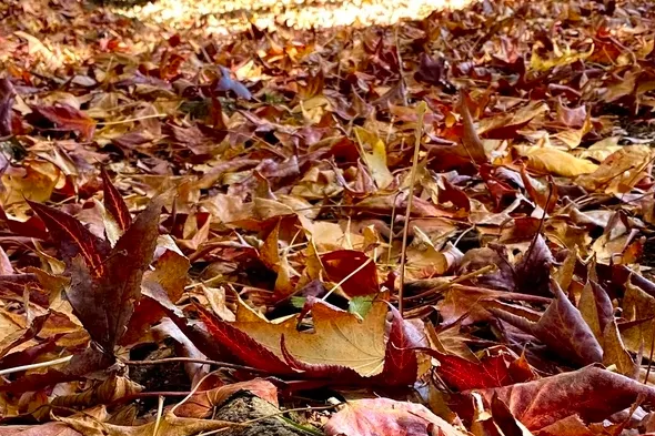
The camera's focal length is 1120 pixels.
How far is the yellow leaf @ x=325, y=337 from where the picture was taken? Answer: It's roughly 63.4 centimeters from the lens.
